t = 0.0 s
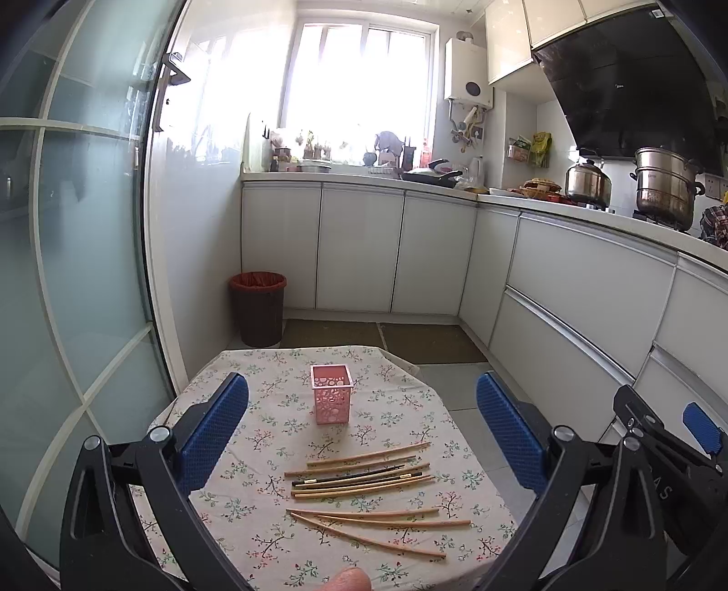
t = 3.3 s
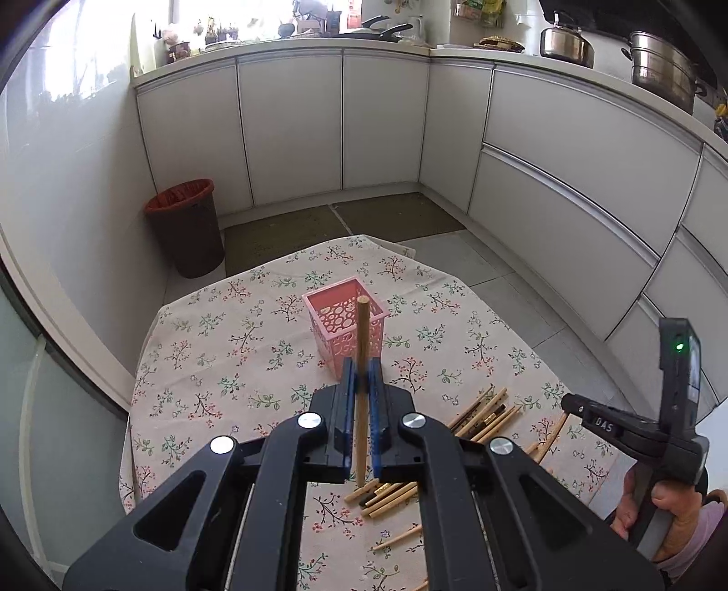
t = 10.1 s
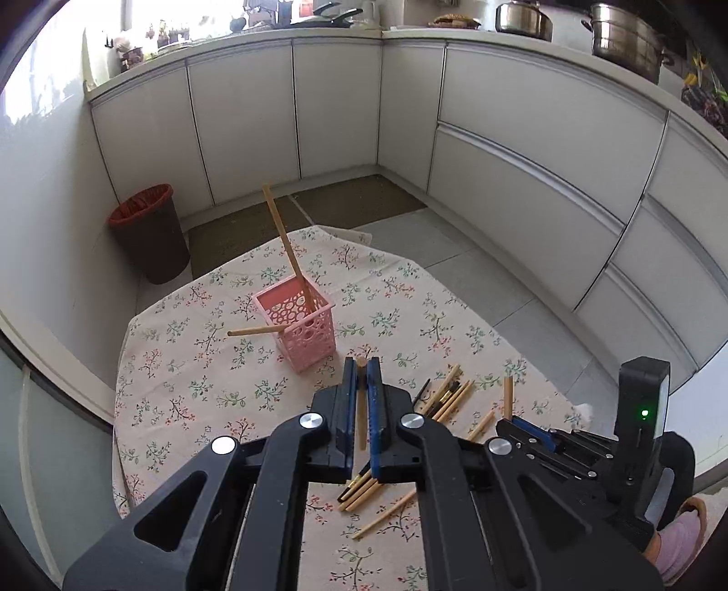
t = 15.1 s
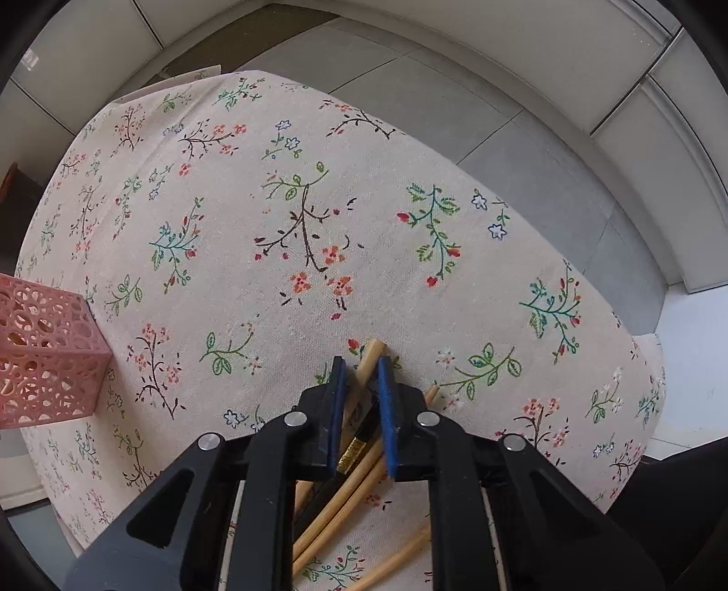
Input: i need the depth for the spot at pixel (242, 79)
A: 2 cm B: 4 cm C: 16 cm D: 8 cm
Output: C
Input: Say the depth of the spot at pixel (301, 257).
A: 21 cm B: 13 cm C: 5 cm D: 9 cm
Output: B
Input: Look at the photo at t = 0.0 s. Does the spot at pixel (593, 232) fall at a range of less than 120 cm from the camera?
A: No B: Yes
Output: B
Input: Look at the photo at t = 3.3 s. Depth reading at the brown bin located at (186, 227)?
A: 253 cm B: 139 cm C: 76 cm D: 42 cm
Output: C
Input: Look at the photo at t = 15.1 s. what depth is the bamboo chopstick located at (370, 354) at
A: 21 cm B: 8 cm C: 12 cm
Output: C
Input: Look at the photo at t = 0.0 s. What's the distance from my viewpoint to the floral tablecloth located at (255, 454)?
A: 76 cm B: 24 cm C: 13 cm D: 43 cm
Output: D
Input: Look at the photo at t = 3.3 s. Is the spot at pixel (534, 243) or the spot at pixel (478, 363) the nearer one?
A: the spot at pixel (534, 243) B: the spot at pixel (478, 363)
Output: B
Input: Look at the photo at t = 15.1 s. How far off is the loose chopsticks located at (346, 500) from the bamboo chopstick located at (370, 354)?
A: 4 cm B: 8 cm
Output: B
